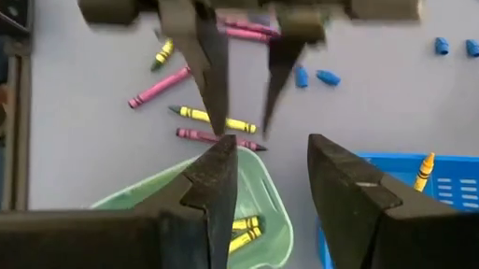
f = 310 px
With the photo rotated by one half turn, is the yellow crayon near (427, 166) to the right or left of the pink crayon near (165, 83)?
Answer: Left
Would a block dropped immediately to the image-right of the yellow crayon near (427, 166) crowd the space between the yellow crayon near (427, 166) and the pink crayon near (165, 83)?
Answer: No
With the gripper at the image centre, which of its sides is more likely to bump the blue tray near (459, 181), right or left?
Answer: Right
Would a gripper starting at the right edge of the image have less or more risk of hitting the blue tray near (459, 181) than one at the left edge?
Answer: More
